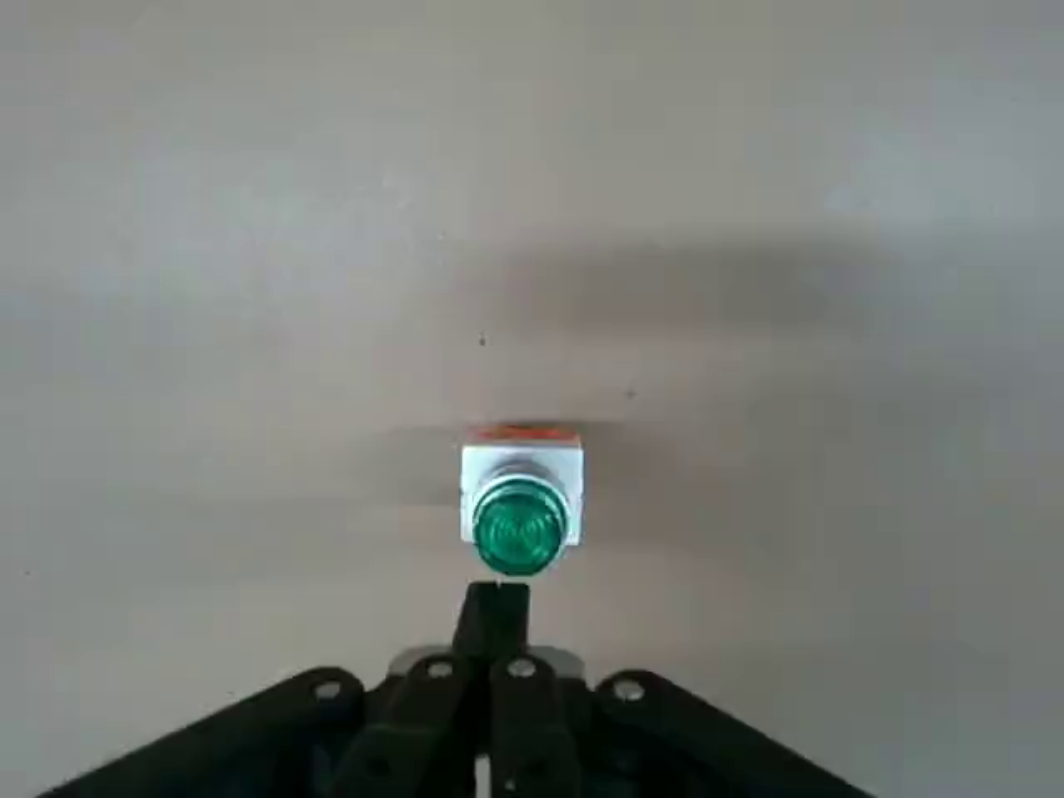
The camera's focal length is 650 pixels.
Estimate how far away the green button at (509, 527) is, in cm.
19.0
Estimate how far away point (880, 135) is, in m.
0.22
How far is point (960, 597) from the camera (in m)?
0.26
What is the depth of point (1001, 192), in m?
0.22
